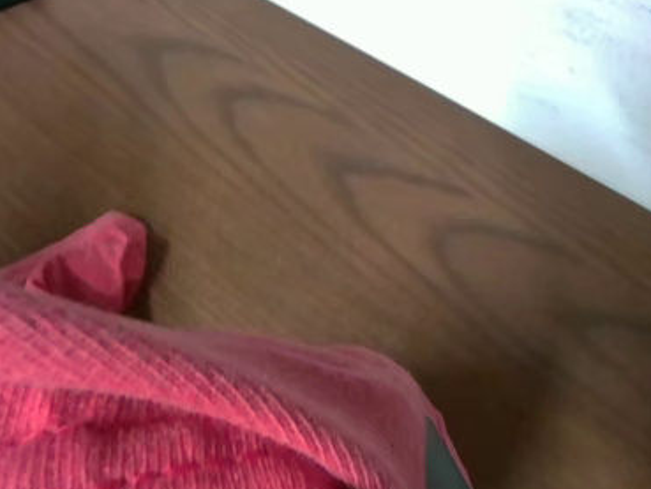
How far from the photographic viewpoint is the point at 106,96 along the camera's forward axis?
0.477 metres

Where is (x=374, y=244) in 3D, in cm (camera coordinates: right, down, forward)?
(3.5, 0.0, 39.6)

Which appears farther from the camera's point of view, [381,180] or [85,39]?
[85,39]

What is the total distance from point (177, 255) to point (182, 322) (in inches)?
1.95

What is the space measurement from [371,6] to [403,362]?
0.263 meters

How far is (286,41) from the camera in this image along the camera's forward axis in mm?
487

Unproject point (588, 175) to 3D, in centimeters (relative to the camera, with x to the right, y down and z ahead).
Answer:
(19.4, -5.1, 40.3)

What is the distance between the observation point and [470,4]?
14.25 inches

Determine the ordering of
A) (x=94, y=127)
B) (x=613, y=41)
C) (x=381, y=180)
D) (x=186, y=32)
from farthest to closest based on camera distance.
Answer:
1. (x=186, y=32)
2. (x=94, y=127)
3. (x=381, y=180)
4. (x=613, y=41)

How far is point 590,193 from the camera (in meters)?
0.398

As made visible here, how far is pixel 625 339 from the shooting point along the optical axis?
1.143 feet

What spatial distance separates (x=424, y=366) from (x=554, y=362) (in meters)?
0.083

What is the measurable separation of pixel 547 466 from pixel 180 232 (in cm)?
28.5

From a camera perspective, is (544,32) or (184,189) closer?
(544,32)

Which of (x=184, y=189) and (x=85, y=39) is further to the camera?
(x=85, y=39)

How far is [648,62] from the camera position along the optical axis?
0.305m

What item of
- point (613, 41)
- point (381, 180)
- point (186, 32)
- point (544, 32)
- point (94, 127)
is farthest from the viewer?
point (186, 32)

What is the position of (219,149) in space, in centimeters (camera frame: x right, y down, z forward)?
(-7.8, -7.2, 44.4)

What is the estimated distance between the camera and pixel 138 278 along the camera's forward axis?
39.2cm

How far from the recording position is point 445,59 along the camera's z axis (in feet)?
1.369

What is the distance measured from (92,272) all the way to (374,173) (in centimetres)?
19.9

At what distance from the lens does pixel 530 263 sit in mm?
378

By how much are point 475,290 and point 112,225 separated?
9.66 inches
